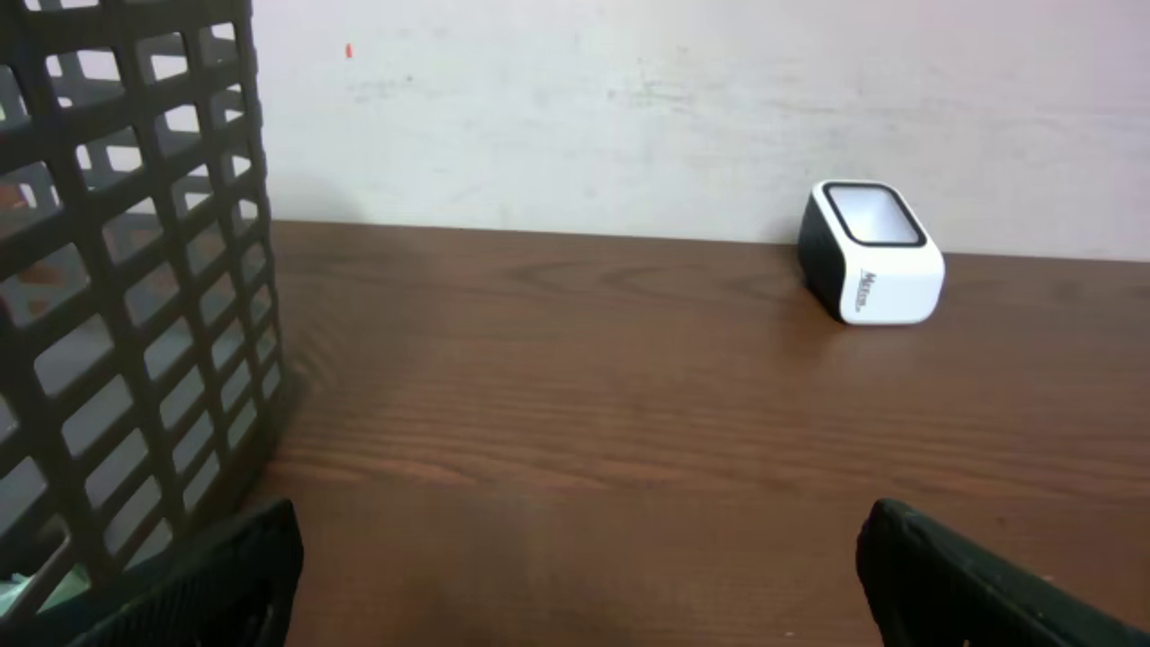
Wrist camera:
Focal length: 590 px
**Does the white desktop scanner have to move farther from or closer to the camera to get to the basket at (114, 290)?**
Closer

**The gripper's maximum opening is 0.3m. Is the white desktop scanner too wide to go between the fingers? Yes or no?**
No

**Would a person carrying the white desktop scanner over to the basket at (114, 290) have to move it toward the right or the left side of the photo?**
Left

